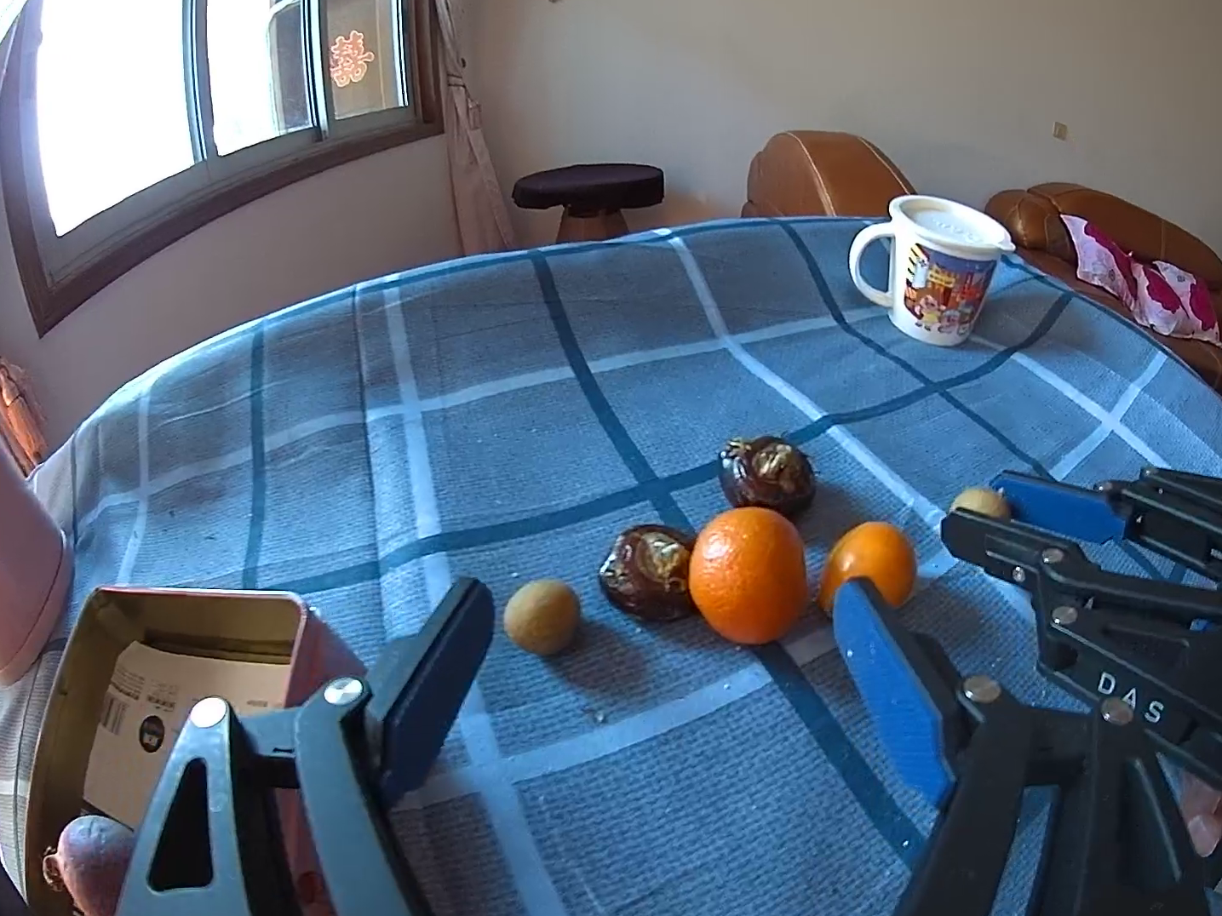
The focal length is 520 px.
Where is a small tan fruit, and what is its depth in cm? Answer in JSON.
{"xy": [542, 614], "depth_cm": 16.7}
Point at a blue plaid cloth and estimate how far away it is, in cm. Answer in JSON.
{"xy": [669, 798], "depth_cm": 13.4}
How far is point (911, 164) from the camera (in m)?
1.99
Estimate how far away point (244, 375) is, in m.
0.26
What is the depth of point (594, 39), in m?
1.78
